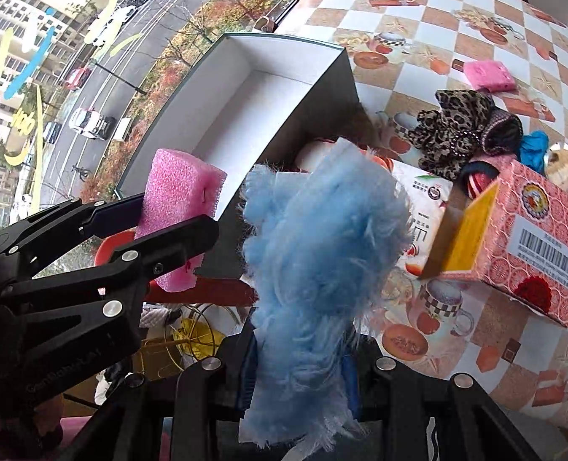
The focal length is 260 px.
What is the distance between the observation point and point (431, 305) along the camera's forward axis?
23.3 cm

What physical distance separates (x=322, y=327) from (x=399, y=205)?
0.049 metres

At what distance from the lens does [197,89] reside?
33.1 cm

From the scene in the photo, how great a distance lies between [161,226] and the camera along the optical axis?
127mm

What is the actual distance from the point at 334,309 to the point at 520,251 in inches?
4.30

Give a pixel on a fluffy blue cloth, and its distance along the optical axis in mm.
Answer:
(317, 263), 84 mm

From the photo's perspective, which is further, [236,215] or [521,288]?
[236,215]

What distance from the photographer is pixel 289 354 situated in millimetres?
86

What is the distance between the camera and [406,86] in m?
0.283

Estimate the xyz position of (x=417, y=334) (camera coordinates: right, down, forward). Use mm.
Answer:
(140, 109, 232)

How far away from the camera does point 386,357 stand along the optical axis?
0.248 ft

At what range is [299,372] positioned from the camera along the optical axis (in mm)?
83

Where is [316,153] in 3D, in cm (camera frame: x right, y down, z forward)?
(3.1, -7.6, 24.7)

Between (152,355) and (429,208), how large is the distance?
997 millimetres

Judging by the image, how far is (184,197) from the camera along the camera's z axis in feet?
0.384

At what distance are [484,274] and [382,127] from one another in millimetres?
240

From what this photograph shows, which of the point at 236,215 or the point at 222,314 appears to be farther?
the point at 222,314

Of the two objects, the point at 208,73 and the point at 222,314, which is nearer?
the point at 208,73
